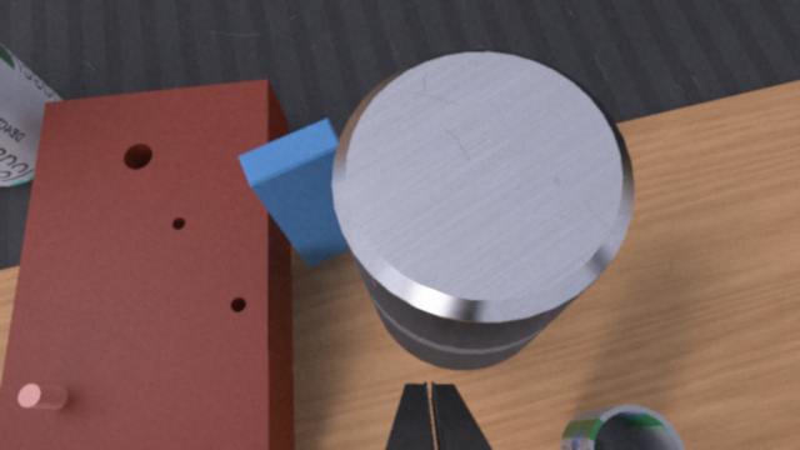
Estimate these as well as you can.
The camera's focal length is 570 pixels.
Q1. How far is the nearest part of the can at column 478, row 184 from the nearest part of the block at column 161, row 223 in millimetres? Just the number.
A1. 35

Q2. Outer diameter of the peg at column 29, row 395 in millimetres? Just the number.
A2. 7

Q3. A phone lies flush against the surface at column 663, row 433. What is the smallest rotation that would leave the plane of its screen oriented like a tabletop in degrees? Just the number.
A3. 89

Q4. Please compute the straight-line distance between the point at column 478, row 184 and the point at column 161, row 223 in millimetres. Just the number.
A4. 137

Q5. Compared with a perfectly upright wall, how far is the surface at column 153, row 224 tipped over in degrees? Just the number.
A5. 90

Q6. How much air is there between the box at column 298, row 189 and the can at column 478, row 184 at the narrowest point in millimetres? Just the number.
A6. 6

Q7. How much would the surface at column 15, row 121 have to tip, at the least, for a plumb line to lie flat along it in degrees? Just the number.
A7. 0

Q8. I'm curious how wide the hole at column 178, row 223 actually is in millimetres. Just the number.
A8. 5

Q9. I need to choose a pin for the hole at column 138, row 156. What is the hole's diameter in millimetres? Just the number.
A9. 12

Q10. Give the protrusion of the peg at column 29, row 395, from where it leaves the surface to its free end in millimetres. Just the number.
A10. 14

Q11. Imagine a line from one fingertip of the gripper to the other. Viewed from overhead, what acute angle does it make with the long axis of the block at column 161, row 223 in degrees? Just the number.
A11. 85

